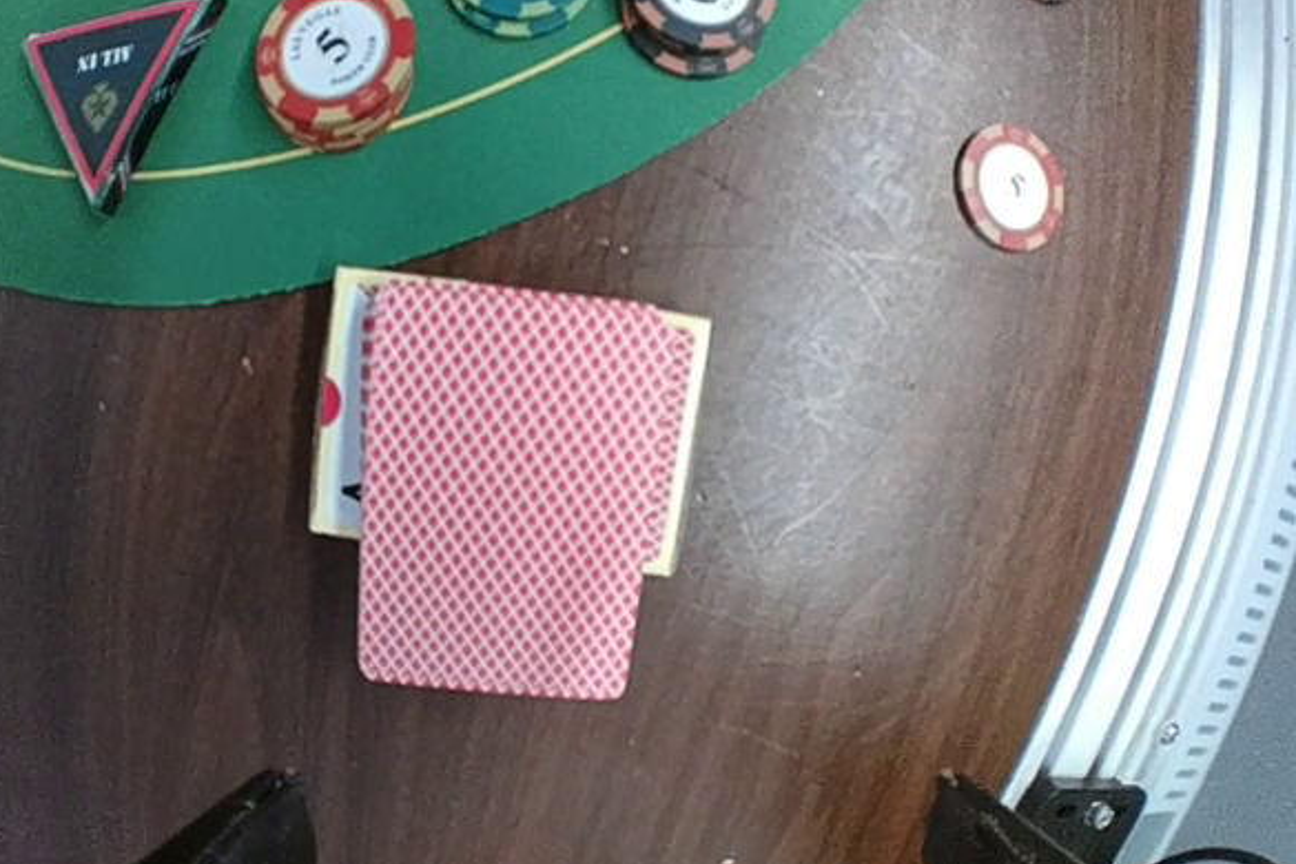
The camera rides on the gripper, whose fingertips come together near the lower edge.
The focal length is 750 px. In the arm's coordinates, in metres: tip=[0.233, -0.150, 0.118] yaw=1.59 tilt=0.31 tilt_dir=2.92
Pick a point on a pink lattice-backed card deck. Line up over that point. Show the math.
Pink lattice-backed card deck: pixel (526, 413)
Spot straight below the gripper: (589, 628)
Offset right in the image ≈ -0.014 m
Offset up in the image ≈ 0.050 m
Image right, in the arm's axes = (cos(yaw), sin(yaw)) = (cos(1.59), sin(1.59)) = (-0.019, 1.000)
Image up, in the arm's axes = (-sin(yaw), cos(yaw)) = (-1.000, -0.019)
Move = offset right × image right + offset up × image up = -0.014 × (-0.019, 1.000) + 0.050 × (-1.000, -0.019) = (-0.050, -0.015) m
Goal = tip + move = (0.233, -0.150) + (-0.050, -0.015) = (0.183, -0.165) m
Length of the move = √((-0.050)² + (-0.015)²) = 0.052 m
Lined up already (within 0.02 m)? 0.052 ≥ 0.02, so no
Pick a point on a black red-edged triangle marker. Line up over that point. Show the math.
Black red-edged triangle marker: pixel (107, 74)
Spot straight below the gripper: (589, 628)
Offset right in the image ≈ -0.132 m
Offset up in the image ≈ 0.145 m
Image right, in the arm's axes = (cos(yaw), sin(yaw)) = (cos(1.59), sin(1.59)) = (-0.019, 1.000)
Image up, in the arm's axes = (-sin(yaw), cos(yaw)) = (-1.000, -0.019)
Move = offset right × image right + offset up × image up = -0.132 × (-0.019, 1.000) + 0.145 × (-1.000, -0.019) = (-0.142, -0.135) m
Goal = tip + move = (0.233, -0.150) + (-0.142, -0.135) = (0.091, -0.285) m
Length of the move = √((-0.142)² + (-0.135)²) = 0.196 m
Lined up already (within 0.02 m)? 0.196 ≥ 0.02, so no
